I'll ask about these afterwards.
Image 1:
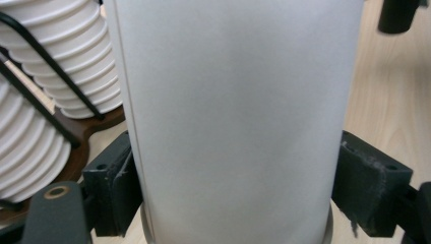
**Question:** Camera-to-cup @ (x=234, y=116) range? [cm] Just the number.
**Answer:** 5.1

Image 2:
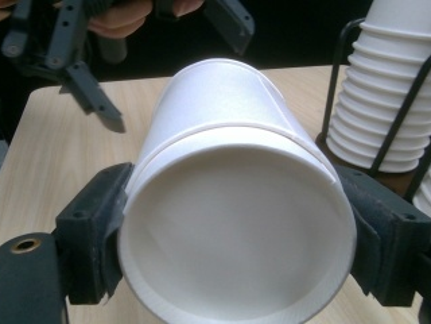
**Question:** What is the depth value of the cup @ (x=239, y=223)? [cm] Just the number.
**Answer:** 6.7

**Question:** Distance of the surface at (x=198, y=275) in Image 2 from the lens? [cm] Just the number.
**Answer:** 7.3

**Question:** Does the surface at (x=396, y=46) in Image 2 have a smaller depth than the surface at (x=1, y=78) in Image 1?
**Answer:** No

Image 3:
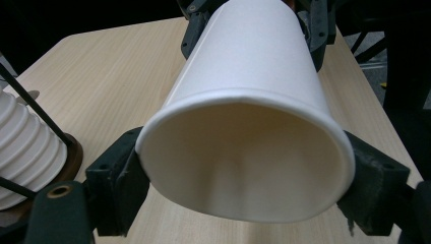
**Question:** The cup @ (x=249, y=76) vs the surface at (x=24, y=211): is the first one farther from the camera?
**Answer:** No

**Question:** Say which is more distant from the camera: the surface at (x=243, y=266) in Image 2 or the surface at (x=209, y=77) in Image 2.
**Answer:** surface at (x=209, y=77) in Image 2

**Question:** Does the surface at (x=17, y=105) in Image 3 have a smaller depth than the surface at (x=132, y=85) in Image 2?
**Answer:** Yes

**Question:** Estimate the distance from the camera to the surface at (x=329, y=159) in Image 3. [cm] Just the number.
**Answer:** 7.1

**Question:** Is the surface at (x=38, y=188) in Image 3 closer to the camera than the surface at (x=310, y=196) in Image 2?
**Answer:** No

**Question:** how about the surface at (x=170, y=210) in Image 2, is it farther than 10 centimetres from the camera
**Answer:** No

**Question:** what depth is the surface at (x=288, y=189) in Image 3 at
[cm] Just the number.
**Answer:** 8.7

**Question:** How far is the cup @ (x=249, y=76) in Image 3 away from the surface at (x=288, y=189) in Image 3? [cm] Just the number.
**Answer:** 5.2

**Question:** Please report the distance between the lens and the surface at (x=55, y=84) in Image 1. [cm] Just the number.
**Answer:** 19.6

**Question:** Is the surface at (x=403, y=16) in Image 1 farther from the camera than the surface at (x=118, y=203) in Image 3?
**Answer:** Yes

